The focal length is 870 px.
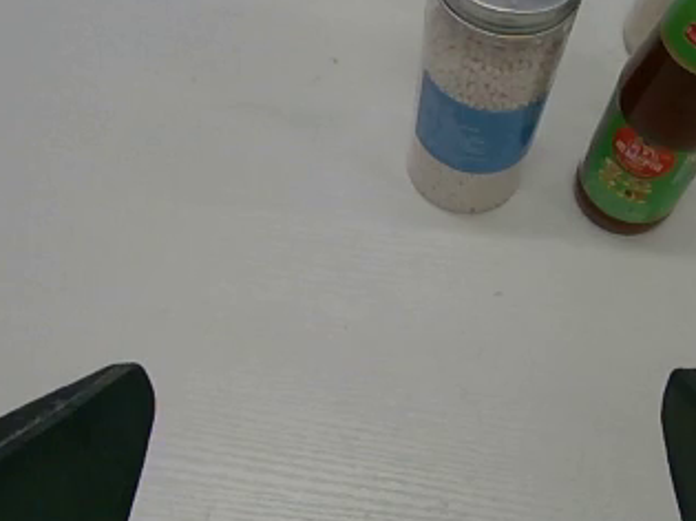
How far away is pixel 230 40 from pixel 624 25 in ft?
0.722

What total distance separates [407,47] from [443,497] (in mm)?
243

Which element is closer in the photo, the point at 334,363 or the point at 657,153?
the point at 657,153

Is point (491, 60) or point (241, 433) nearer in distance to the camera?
point (491, 60)

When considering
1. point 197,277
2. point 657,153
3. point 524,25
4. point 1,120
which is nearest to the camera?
point 524,25

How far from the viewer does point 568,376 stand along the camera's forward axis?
0.394 meters

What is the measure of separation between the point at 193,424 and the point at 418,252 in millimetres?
132

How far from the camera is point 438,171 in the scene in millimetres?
403

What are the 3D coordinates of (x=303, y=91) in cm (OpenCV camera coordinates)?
(-2.2, -8.9, 46.1)

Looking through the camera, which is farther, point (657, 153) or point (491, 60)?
point (657, 153)

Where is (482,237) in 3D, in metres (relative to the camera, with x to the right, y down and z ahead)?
(0.067, -0.011, 0.425)

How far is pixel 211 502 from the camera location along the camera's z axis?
1.223ft

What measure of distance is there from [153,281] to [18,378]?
0.072 m

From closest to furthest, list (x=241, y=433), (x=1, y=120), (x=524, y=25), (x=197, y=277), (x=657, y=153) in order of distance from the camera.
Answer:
(x=524, y=25), (x=657, y=153), (x=241, y=433), (x=197, y=277), (x=1, y=120)

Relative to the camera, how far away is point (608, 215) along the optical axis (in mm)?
413

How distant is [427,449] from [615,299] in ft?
0.389

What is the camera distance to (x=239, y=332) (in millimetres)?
405

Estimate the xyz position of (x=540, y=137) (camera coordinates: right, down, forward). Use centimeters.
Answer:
(10.2, -6.5, 44.9)

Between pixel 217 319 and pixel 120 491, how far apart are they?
0.270 metres

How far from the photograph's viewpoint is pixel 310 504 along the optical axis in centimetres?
37.1

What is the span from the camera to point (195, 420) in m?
0.387

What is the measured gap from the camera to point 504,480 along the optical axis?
37.4cm

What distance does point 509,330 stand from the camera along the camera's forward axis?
1.326ft
